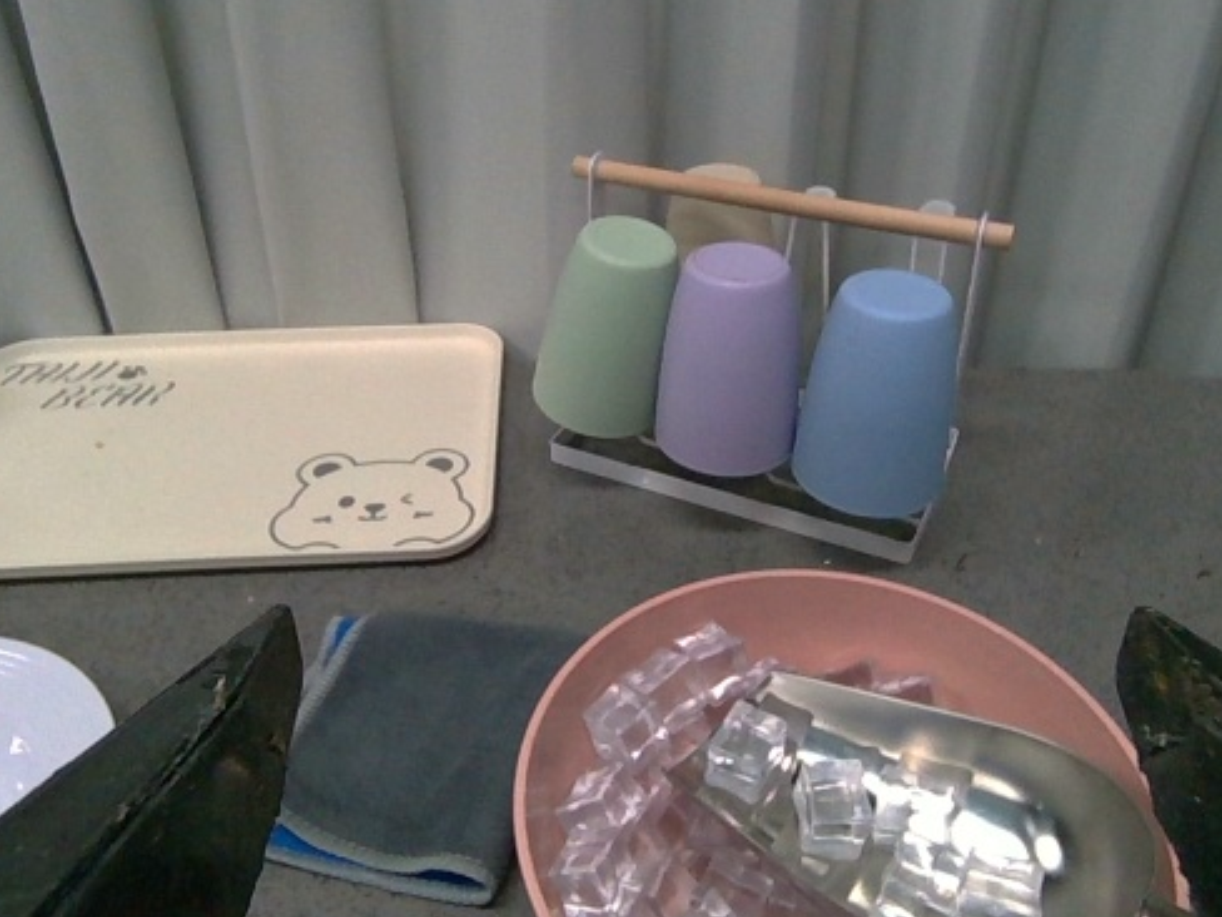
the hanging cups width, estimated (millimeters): 68
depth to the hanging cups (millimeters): 499
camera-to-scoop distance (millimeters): 310
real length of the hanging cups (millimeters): 123
